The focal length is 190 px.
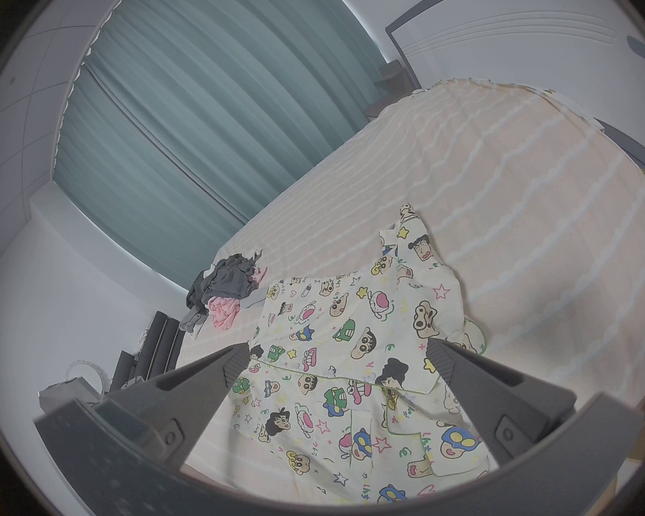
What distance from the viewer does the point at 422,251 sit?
293 mm

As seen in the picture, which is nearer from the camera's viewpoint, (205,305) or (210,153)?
(205,305)

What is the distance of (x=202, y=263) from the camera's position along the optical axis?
206.8 centimetres

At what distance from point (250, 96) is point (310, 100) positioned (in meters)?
0.428

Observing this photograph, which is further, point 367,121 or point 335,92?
point 367,121

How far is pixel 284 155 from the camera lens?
134.6 centimetres

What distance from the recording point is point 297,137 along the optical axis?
4.158 ft

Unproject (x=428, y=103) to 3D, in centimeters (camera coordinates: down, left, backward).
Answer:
(-53.2, -35.9, -47.5)

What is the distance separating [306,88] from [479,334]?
154.5cm

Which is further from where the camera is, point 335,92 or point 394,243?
point 335,92

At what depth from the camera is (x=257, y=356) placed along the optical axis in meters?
0.441

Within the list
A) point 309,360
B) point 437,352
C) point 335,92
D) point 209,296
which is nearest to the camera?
point 437,352

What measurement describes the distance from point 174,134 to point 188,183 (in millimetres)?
441

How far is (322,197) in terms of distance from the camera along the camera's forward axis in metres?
0.782

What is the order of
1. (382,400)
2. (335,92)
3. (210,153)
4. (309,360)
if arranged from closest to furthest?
1. (382,400)
2. (309,360)
3. (335,92)
4. (210,153)

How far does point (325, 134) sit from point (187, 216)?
4.867ft

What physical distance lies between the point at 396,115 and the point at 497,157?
50.0 cm

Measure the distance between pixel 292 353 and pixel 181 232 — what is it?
200.9 centimetres

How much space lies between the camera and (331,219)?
2.043ft

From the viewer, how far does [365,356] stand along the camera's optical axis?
0.888 ft

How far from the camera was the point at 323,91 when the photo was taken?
1.047m

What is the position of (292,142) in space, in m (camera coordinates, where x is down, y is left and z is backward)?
(-0.866, 0.234, -1.288)

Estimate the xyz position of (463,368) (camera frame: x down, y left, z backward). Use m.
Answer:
(0.045, -0.056, -0.058)
